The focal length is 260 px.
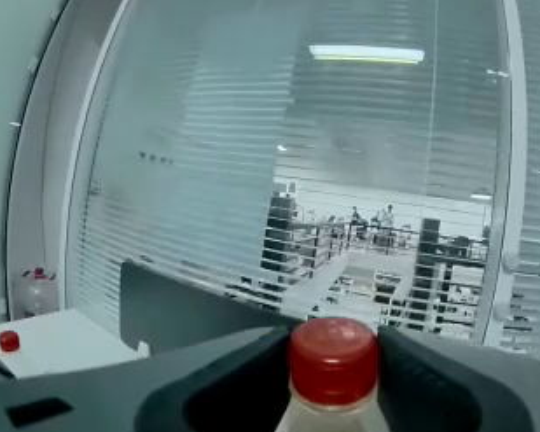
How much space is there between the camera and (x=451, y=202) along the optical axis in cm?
42.6

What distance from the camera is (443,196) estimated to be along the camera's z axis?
434mm

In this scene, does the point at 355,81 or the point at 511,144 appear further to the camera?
the point at 355,81

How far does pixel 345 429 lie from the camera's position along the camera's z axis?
3.74 inches

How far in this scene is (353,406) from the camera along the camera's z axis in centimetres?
9.4

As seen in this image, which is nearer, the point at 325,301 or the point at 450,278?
the point at 450,278

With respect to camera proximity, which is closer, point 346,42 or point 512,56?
point 512,56

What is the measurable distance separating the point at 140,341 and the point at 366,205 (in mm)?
671

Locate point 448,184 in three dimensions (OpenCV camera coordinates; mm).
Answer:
(340, -59, 428)

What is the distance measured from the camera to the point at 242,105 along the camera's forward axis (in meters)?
0.63

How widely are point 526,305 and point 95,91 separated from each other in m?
1.37

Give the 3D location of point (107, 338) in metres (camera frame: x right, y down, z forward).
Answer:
(-0.493, 0.360, 0.727)

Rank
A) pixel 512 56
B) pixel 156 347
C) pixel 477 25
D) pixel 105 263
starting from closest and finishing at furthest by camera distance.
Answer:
pixel 512 56
pixel 477 25
pixel 156 347
pixel 105 263

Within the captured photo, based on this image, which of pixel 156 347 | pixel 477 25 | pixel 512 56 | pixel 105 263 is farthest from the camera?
pixel 105 263

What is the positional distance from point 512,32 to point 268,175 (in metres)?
0.64

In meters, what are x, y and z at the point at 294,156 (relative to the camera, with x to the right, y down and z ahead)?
(0.052, -0.132, 0.576)

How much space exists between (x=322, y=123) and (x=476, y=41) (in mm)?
399

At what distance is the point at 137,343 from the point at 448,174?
86.4 centimetres

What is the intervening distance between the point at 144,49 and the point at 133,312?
81.4 cm

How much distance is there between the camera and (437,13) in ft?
1.38

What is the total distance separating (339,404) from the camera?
95mm

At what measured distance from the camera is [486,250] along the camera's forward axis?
394mm

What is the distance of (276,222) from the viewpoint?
597mm
